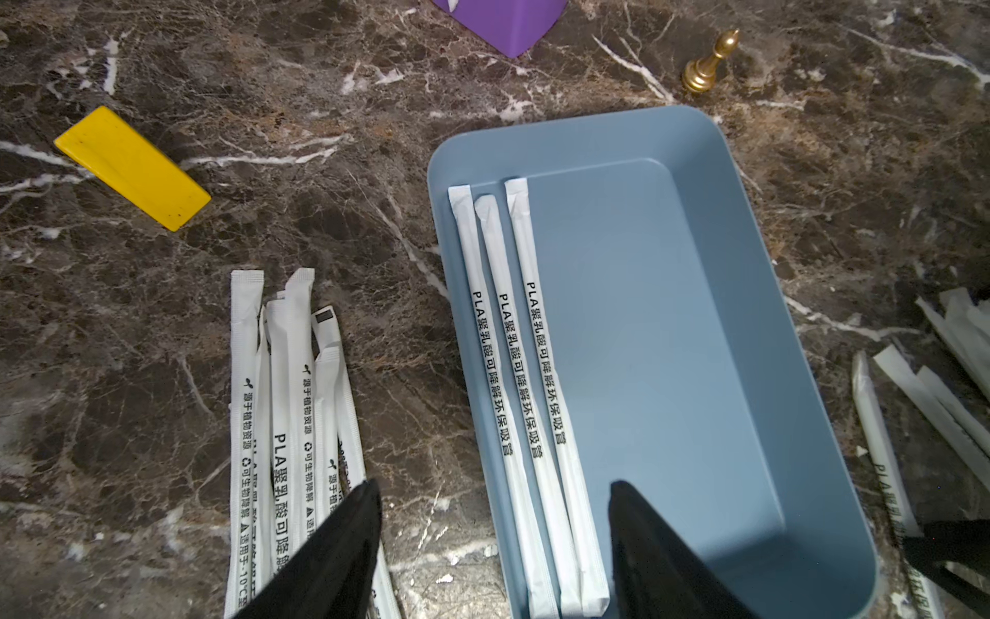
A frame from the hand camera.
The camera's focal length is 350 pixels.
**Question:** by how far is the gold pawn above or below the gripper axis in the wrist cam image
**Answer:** up 11.9 centimeters

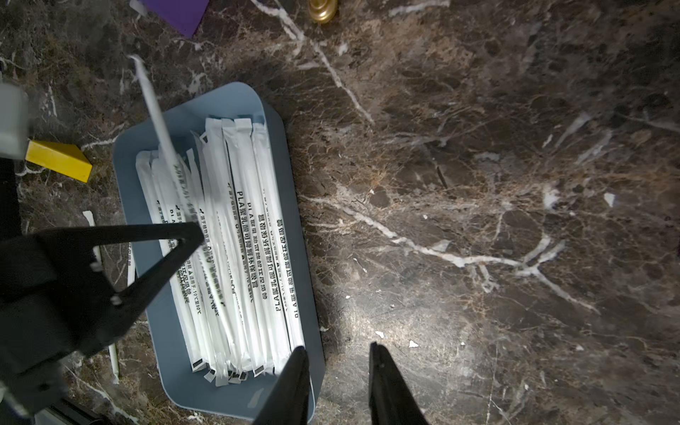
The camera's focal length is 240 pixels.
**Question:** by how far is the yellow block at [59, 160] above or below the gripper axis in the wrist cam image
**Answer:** up 1.3 centimeters

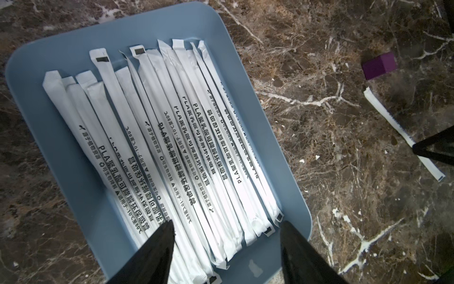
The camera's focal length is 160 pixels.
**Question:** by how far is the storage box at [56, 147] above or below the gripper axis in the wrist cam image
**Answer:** up 2.2 centimeters

